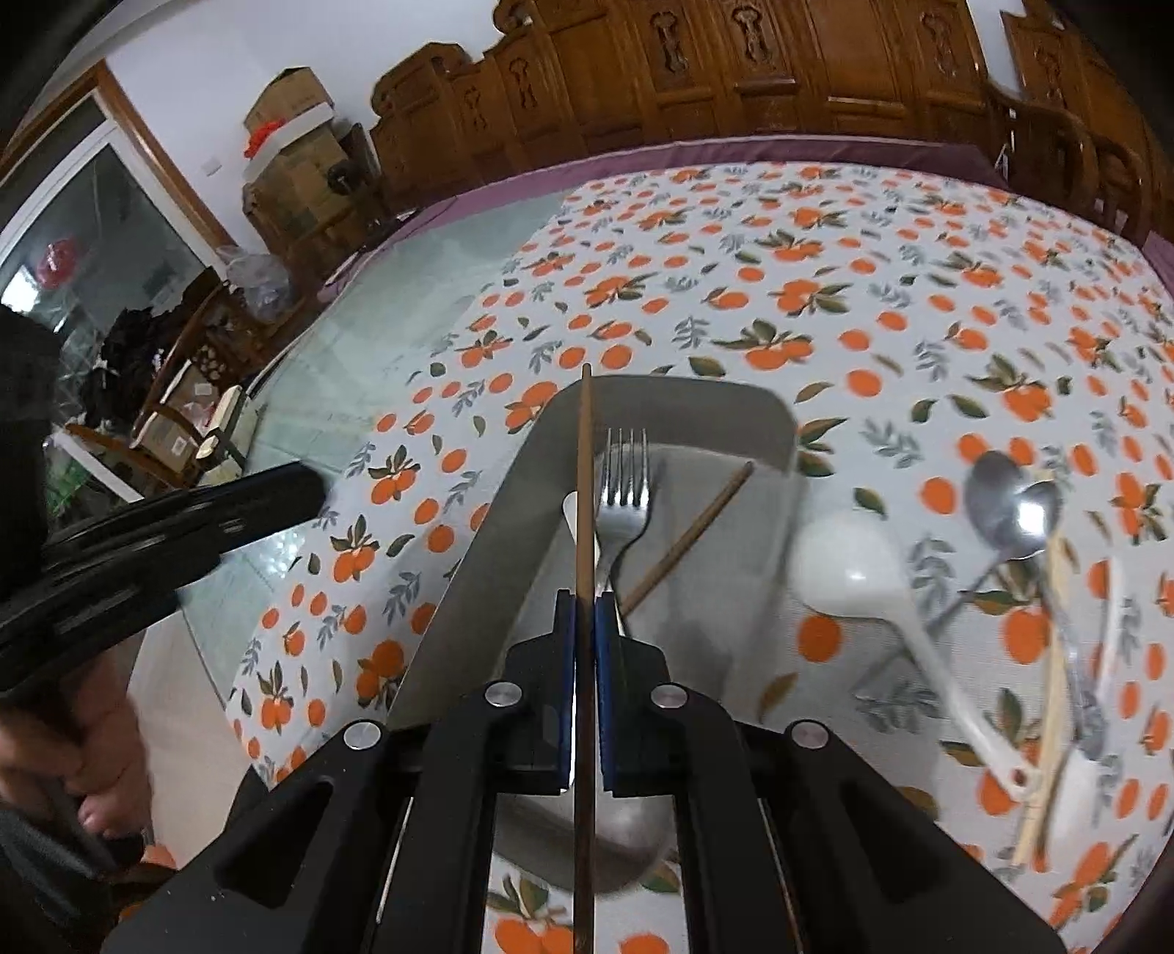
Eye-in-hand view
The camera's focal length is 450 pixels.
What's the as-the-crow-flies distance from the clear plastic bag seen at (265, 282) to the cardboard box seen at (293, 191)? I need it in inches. 15.7
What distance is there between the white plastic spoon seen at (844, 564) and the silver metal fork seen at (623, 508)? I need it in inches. 4.4
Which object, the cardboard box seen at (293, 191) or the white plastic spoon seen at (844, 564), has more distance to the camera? cardboard box
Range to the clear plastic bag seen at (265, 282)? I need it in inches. 52.7
